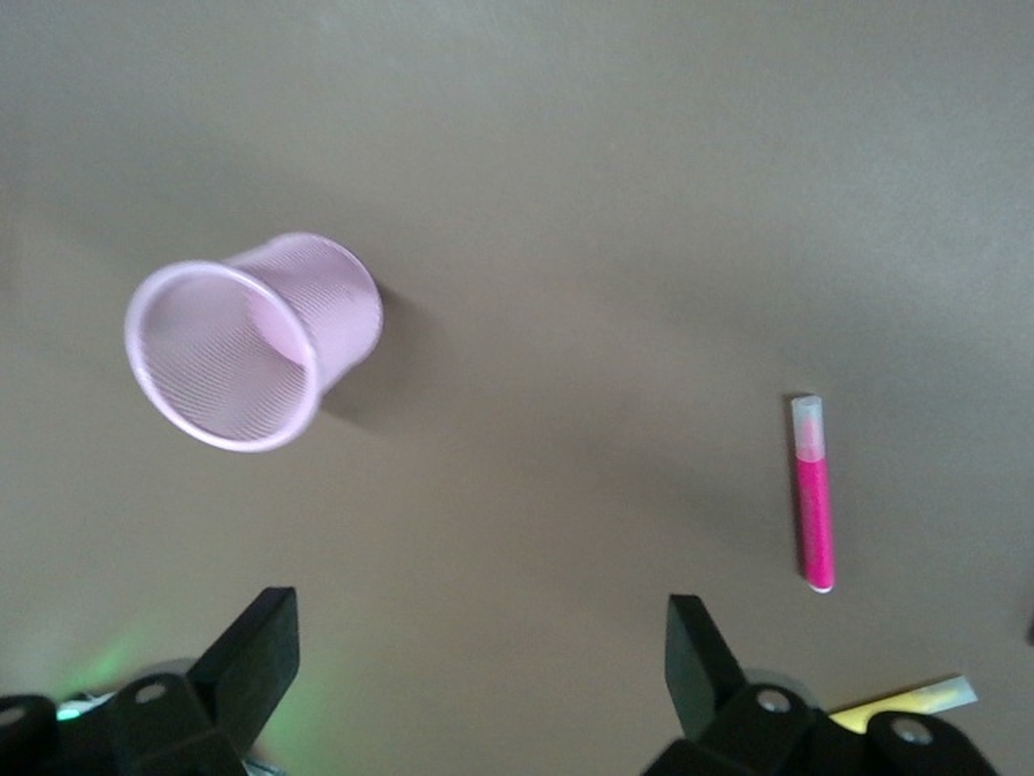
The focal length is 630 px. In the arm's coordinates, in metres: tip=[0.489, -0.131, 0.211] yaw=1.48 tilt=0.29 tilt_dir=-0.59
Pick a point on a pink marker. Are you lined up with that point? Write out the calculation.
Pink marker: at (810, 440)
Going straight down, the gripper lands at: (555, 377)
Error right in the picture: about 0.143 m
Error up in the picture: about -0.031 m
Picture right, in the arm's axes = (cos(yaw), sin(yaw)) = (cos(1.48), sin(1.48)) = (0.091, 0.996)
Picture up, in the arm's axes = (-sin(yaw), cos(yaw)) = (-0.996, 0.091)
Move = error right * picture right + error up * picture up = 0.143 * (0.091, 0.996) + (-0.031) * (-0.996, 0.091) = (0.044, 0.140) m
Goal = tip + move = (0.489, -0.131) + (0.044, 0.140) = (0.533, 0.009) m
Distance to move = sqrt(0.044^2 + 0.140^2) = 0.147 m
Lined up (within 0.02 m)? 0.147 >= 0.02, so no
